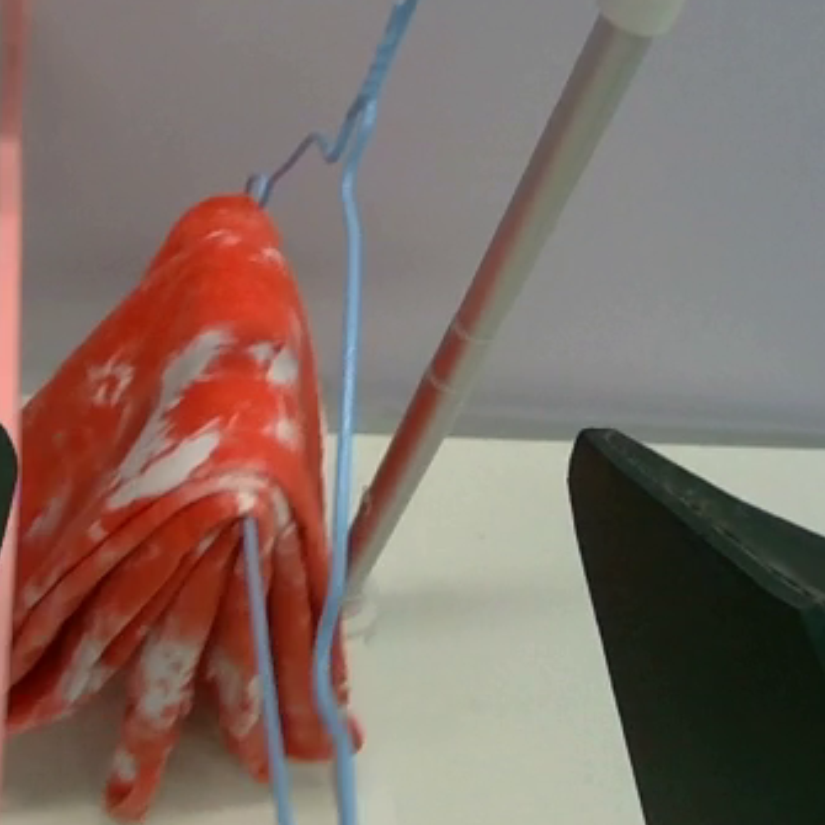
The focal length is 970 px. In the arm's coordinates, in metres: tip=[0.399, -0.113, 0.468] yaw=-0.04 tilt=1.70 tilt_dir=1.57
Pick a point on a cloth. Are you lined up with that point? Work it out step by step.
Cloth: at (176, 429)
Going straight down, the gripper lands: below the image
Gap right in the image ≈ -0.005 m
Gap up in the image ≈ 0.155 m
Image right, in the arm's axes = (cos(yaw), sin(yaw)) = (cos(-0.04), sin(-0.04)) = (0.999, -0.040)
Image up, in the arm's axes = (-sin(yaw), cos(yaw)) = (0.040, 0.999)
Move = gap right * image right + gap up * image up = -0.005 * (0.999, -0.040) + 0.155 * (0.040, 0.999) = (0.001, 0.155) m
New position = tip + move = (0.399, -0.113) + (0.001, 0.155) = (0.400, 0.042) m
Distance to move = sqrt(0.001^2 + 0.155^2) = 0.155 m
Lined up (within 0.02 m)? 0.155 >= 0.02, so no
